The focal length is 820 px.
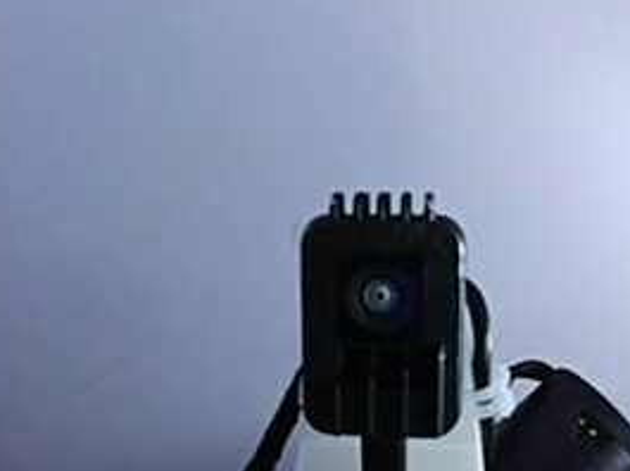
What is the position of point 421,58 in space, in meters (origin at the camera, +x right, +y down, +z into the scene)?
(0.092, -0.153, 0.692)

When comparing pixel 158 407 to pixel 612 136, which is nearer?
pixel 612 136

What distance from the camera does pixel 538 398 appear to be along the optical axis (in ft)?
0.852

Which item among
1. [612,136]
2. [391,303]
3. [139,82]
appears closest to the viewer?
[391,303]

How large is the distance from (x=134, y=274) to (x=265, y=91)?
202mm

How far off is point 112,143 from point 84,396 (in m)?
0.236

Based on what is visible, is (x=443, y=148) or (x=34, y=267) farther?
(x=34, y=267)

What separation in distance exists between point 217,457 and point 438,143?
345 mm

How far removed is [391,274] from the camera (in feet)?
0.573

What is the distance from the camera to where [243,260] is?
0.717m

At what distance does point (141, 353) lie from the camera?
0.731 metres

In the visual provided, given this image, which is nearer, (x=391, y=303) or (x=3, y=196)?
(x=391, y=303)

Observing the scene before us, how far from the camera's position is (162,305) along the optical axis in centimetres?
72.7

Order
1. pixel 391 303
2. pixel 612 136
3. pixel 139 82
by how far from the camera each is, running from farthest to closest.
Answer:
pixel 139 82
pixel 612 136
pixel 391 303

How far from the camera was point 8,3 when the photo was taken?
0.733 metres

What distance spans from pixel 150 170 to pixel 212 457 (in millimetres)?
268

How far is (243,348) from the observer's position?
0.721m

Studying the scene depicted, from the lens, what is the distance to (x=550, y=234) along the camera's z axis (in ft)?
2.250

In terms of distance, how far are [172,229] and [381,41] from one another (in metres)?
0.248

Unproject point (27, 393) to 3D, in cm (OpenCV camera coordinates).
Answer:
(-27.8, 15.2, 74.5)

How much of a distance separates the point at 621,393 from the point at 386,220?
0.586m

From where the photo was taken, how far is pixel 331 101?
0.702 metres

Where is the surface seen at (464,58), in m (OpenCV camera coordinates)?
(0.129, -0.153, 0.687)
